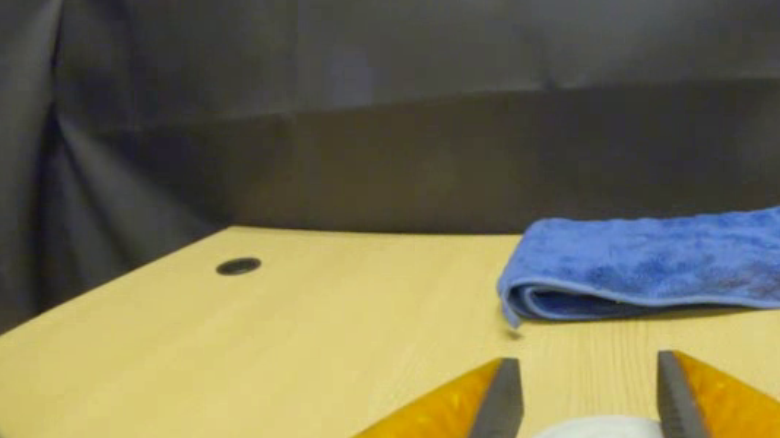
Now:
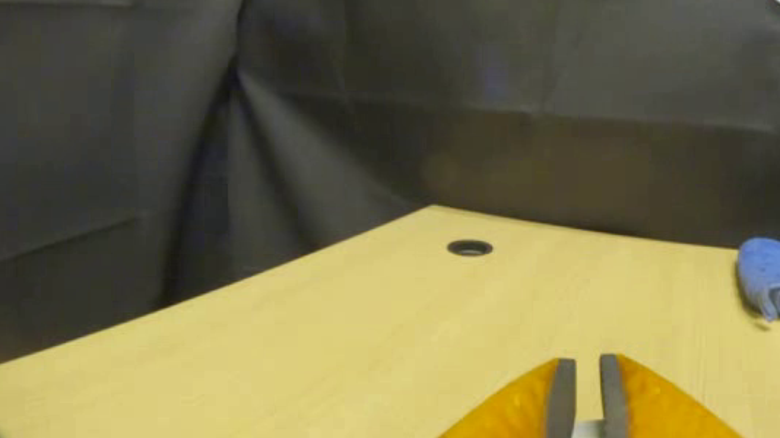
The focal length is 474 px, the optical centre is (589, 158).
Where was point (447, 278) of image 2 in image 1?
[200, 301]
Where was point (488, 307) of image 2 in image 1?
[219, 329]
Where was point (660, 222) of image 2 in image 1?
[441, 214]
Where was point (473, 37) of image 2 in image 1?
[227, 43]
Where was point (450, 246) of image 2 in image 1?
[220, 267]
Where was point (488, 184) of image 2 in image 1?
[273, 197]
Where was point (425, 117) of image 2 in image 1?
[201, 135]
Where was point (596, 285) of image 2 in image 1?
[341, 296]
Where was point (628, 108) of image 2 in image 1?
[378, 91]
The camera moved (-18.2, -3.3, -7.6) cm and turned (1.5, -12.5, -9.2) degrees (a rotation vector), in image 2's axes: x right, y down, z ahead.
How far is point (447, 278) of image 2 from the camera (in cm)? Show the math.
In image 1: (200, 301)
Lens distortion: too large to triangulate
Depth by eye ≈ 49.1 cm
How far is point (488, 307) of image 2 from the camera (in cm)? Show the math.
In image 1: (219, 329)
Lens distortion: too large to triangulate
Depth by eye ≈ 43.4 cm
